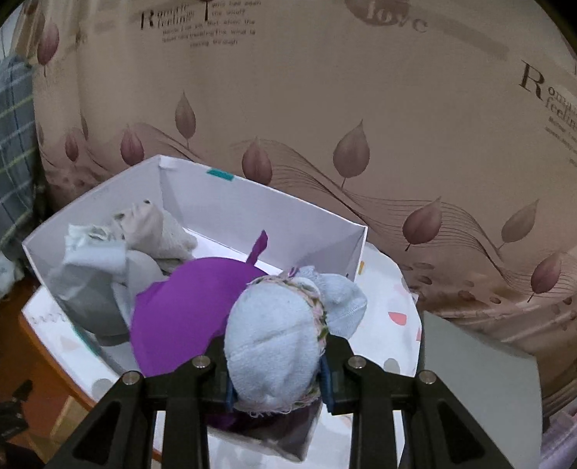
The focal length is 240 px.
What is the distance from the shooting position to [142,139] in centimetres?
40.7

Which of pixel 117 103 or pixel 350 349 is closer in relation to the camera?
pixel 350 349

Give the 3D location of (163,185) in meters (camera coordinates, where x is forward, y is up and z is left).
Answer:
(0.319, 0.077, 0.187)

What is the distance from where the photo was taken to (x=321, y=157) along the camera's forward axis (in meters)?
0.350

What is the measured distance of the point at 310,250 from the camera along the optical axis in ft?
0.951

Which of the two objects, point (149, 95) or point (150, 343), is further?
point (149, 95)

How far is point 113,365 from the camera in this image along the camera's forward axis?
0.549 feet

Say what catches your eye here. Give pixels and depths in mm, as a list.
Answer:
- purple garment (186, 315): 128 mm
- white box (244, 202): 287 mm
- rolled light blue underwear (279, 342): 80 mm
- leaf-print curtain (321, 102): 289 mm

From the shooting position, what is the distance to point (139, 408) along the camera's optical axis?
0.049 m

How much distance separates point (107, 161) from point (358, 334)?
2.021 ft

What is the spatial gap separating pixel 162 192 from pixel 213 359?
12.57 inches

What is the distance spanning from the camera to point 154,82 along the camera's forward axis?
1.056ft

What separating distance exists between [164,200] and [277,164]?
192 mm

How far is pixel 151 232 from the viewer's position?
22.1 cm

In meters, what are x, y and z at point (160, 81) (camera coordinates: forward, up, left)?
(0.319, 0.284, 0.226)

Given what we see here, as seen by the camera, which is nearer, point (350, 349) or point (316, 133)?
point (350, 349)

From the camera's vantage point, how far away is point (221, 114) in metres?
0.348

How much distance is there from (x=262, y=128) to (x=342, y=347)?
0.342 metres
